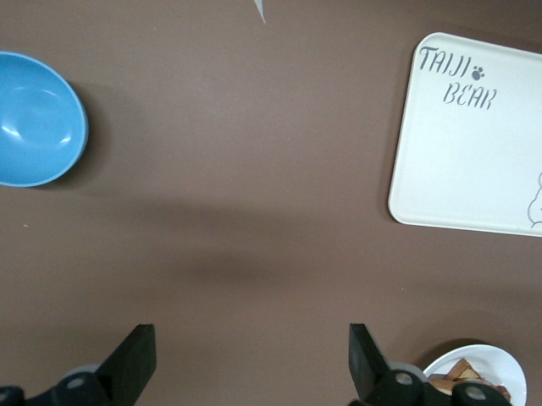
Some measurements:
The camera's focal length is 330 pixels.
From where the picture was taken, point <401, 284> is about 0.502 meters away.
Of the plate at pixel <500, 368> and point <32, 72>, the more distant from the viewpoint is the plate at pixel <500, 368>.
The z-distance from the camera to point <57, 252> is 0.411 meters.
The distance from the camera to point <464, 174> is 0.487 meters.
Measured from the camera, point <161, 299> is 0.444 meters away.
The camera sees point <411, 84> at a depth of 0.448 meters.
